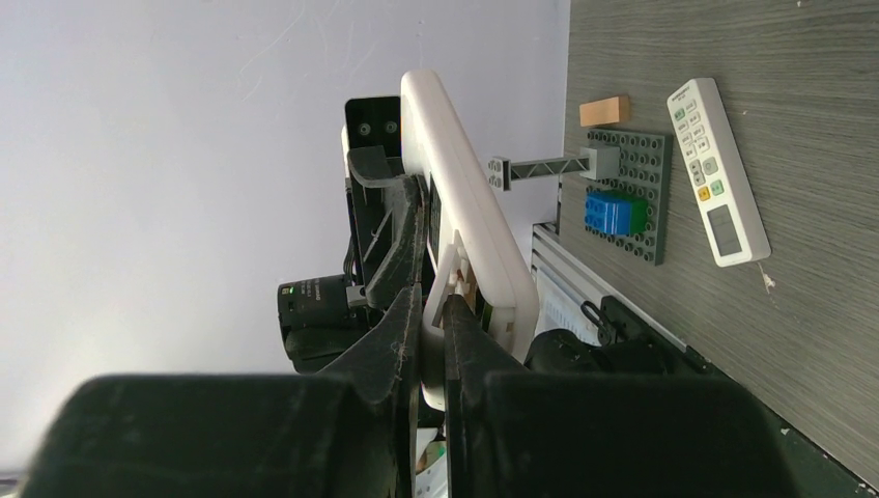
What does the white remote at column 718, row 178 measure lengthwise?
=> 0.146 m
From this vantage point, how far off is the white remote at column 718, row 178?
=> 0.343 m
